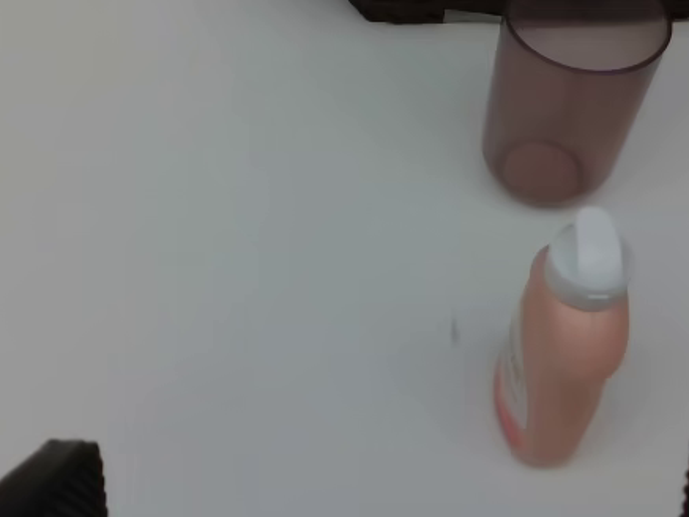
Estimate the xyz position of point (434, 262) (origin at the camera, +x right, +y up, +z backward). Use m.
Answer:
(0.042, -0.002, -0.446)

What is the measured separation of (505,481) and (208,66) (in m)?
0.265

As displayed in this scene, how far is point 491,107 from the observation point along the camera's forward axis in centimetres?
44.1

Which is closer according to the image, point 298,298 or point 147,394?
point 147,394

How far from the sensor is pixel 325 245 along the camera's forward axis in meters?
0.450

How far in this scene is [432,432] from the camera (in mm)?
401

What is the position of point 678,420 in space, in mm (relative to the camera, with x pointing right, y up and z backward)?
(142, -68, -406)

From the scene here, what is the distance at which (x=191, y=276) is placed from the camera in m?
0.439

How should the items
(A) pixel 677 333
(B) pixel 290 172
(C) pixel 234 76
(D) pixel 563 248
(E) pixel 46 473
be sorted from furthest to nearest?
(C) pixel 234 76
(B) pixel 290 172
(A) pixel 677 333
(D) pixel 563 248
(E) pixel 46 473

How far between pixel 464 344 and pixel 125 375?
147 mm

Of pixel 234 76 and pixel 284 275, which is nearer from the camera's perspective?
pixel 284 275

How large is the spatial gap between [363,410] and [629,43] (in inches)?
7.49

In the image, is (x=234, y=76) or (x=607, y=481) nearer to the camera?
(x=607, y=481)

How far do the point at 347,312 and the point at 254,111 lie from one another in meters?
0.128

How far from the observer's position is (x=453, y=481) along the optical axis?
0.389 meters

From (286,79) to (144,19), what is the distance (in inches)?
3.51

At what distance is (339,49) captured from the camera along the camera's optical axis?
1.703 feet

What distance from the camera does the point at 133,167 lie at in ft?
1.549

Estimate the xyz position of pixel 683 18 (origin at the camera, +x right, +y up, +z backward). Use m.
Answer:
(0.190, 0.135, -0.532)

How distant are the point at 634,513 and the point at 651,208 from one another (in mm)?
154

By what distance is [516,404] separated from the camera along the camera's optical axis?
36.1cm

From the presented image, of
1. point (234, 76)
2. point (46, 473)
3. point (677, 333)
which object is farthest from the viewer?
point (234, 76)

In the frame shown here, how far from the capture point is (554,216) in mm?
460
